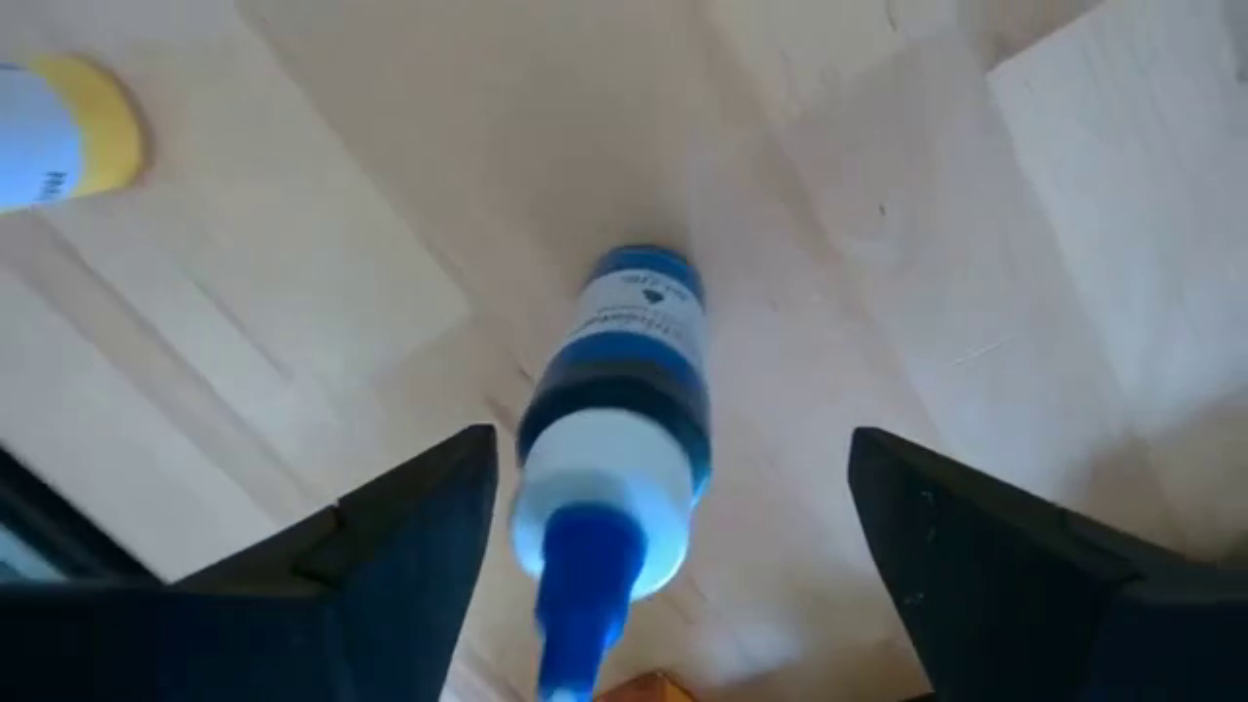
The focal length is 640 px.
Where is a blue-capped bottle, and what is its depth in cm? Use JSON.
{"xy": [613, 439], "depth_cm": 9.4}
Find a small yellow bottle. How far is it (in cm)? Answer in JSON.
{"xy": [71, 135], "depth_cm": 15.3}
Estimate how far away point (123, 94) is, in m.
0.169
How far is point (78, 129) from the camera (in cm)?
15.5
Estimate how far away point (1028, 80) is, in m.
0.144
